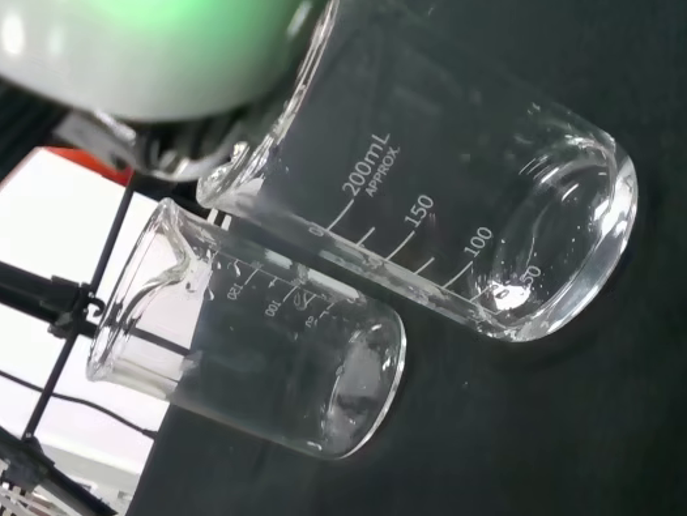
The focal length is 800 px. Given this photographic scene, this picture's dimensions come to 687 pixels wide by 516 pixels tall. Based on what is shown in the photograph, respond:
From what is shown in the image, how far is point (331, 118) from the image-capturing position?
173 millimetres

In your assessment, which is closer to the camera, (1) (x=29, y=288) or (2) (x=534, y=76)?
(2) (x=534, y=76)

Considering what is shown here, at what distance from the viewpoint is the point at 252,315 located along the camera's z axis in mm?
266

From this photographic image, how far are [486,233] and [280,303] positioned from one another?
101 millimetres

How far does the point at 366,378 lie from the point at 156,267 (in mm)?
86

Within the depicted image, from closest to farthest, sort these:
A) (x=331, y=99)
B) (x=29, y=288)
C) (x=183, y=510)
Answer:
(x=331, y=99), (x=183, y=510), (x=29, y=288)

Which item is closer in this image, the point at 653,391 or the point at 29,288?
the point at 653,391

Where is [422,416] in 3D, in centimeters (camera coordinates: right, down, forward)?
(2.5, 5.0, 25.3)

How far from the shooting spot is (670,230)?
19.0 cm

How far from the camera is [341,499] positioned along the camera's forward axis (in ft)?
0.910

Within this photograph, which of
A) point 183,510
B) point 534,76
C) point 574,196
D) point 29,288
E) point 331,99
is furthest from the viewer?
point 29,288

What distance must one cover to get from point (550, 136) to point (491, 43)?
15.0cm

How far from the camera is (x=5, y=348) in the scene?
199.6cm

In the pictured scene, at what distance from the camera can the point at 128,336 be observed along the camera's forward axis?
0.251 meters

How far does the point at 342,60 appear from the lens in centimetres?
17.3

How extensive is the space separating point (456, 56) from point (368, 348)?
12.6cm

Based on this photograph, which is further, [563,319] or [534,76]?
[534,76]

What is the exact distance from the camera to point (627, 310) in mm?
191

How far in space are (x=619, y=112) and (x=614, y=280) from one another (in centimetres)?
5.6

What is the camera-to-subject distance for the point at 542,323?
20.8cm

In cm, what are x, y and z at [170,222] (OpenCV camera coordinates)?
(-5.6, -1.1, 25.7)

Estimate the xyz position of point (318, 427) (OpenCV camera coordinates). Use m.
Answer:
(-0.009, 0.061, 0.282)

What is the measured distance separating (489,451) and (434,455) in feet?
0.089
